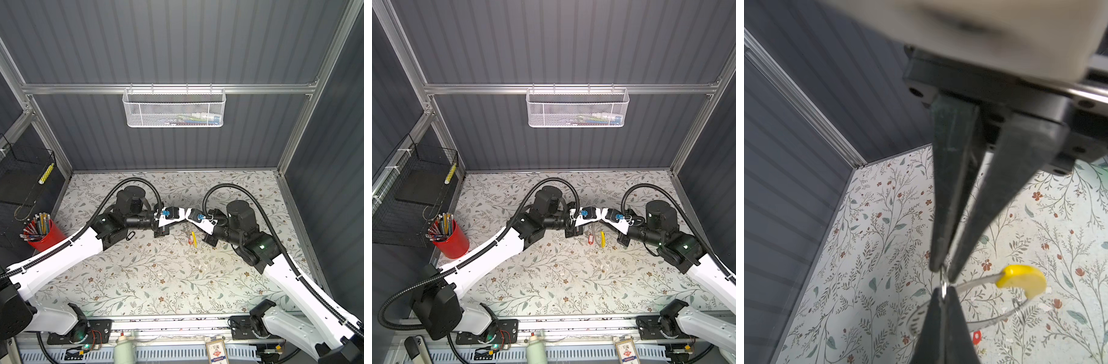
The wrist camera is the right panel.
| pixel (x=863, y=182)-pixel (x=783, y=313) closer to camera | Pixel (x=783, y=313). |
| depth at pixel (x=912, y=172) | 616 mm. |
| range pixel (x=1021, y=125) to pixel (x=912, y=172) | 547 mm. |
| camera range to pixel (x=1045, y=233) | 343 mm. |
| pixel (x=1104, y=222) distance from viewpoint | 309 mm. |
| line length pixel (x=863, y=182) to pixel (x=1045, y=233) | 558 mm. |
| pixel (x=935, y=258) z distance from camera | 104 mm. |
